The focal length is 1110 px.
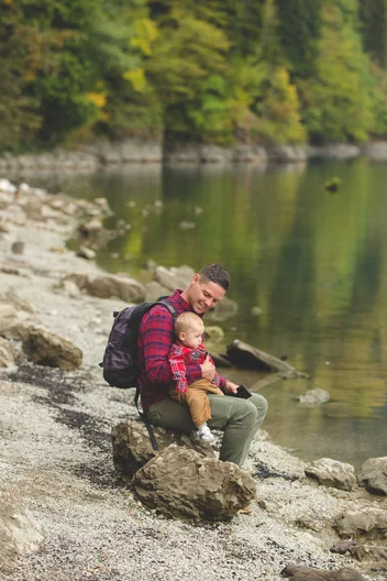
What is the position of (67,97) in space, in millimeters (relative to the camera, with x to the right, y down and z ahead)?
(-6548, -10036, 58098)

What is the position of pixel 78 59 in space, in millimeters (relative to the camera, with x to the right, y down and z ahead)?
(-6144, -12316, 59750)

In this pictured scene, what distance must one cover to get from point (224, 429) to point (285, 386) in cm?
502

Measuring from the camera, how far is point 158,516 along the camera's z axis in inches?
268

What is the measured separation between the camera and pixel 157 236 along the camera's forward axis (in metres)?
28.3

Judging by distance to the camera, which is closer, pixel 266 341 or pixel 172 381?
pixel 172 381

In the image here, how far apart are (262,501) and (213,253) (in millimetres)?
17948

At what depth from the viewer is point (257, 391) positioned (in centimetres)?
1214

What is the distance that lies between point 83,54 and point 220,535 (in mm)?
55546

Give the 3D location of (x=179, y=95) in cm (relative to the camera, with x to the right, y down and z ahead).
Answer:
(-94, -1340, 7666)

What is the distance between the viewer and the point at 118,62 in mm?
64916

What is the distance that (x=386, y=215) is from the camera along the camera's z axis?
37.7 meters

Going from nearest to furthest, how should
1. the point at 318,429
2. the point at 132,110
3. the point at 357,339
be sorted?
the point at 318,429
the point at 357,339
the point at 132,110

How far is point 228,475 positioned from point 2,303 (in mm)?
6999

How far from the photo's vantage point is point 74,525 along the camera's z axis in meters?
6.33

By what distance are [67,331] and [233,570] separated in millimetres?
7757

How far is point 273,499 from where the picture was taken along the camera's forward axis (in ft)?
25.9

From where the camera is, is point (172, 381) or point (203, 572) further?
point (172, 381)

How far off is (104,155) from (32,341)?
57.1m

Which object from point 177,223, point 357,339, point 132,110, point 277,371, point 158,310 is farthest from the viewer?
point 132,110

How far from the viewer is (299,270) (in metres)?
23.6

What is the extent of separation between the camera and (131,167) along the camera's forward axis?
65155 millimetres

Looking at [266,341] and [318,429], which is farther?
[266,341]
